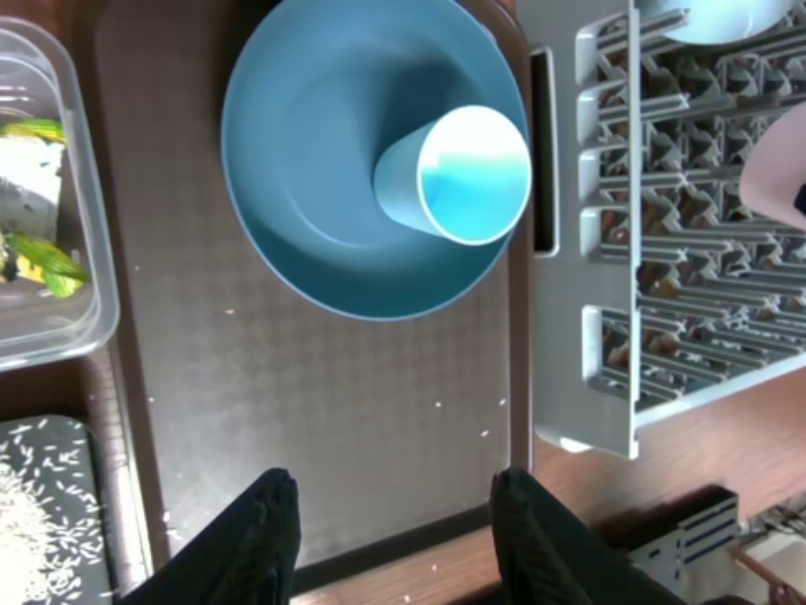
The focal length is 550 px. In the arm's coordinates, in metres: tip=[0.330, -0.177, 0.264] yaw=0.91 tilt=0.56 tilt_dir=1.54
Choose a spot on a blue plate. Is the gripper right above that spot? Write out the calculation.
Blue plate: at (358, 68)
Going straight down, the gripper lands at: (189, 304)
Error right in the image ≈ 0.109 m
Error up in the image ≈ 0.151 m
Image right, in the arm's axes = (cos(yaw), sin(yaw)) = (cos(0.91), sin(0.91)) = (0.614, 0.790)
Image up, in the arm's axes = (-sin(yaw), cos(yaw)) = (-0.790, 0.614)
Move = error right × image right + error up × image up = 0.109 × (0.614, 0.790) + 0.151 × (-0.790, 0.614) = (-0.052, 0.179) m
Goal = tip + move = (0.330, -0.177) + (-0.052, 0.179) = (0.278, 0.002) m
Length of the move = √((-0.052)² + 0.179²) = 0.186 m
Lined up (within 0.02 m)? 0.186 ≥ 0.02, so no
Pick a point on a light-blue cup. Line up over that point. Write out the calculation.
Light-blue cup: at (455, 168)
Going straight down, the gripper lands at: (189, 304)
Error right in the image ≈ 0.158 m
Error up in the image ≈ 0.085 m
Image right, in the arm's axes = (cos(yaw), sin(yaw)) = (cos(0.91), sin(0.91)) = (0.614, 0.790)
Image up, in the arm's axes = (-sin(yaw), cos(yaw)) = (-0.790, 0.614)
Move = error right × image right + error up × image up = 0.158 × (0.614, 0.790) + 0.085 × (-0.790, 0.614) = (0.030, 0.177) m
Goal = tip + move = (0.330, -0.177) + (0.030, 0.177) = (0.360, 0.000) m
Length of the move = √(0.030² + 0.177²) = 0.180 m
Lined up before moving (within 0.02 m)? 0.180 ≥ 0.02, so no
